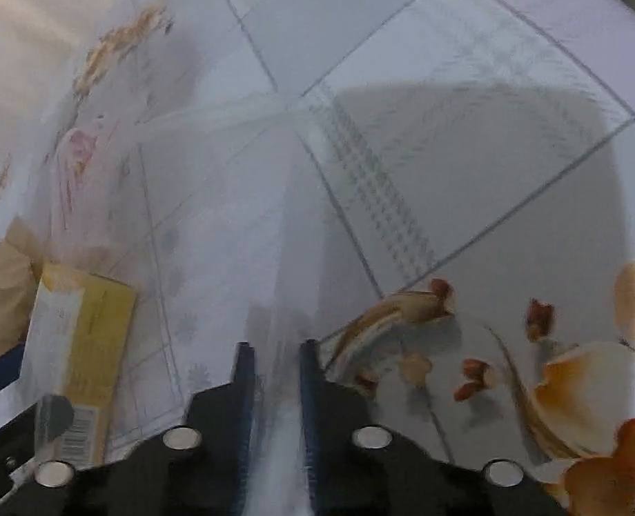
Prompt: closest to cam between the surface at x=217, y=261 and the surface at x=115, y=495?
Response: The surface at x=115, y=495.

Prompt: Need to know the nearer one: the surface at x=150, y=40 or the surface at x=388, y=170.
Response: The surface at x=388, y=170.

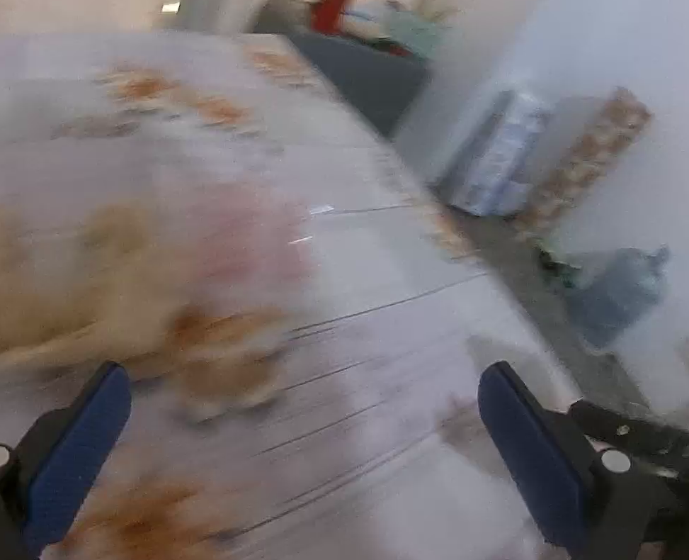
Prompt: closest to cam between the surface at x=527, y=118 and the surface at x=271, y=172?
Response: The surface at x=271, y=172.

Prompt: Need to know the nearer one: the surface at x=226, y=431 or the surface at x=38, y=103.
Response: The surface at x=226, y=431.

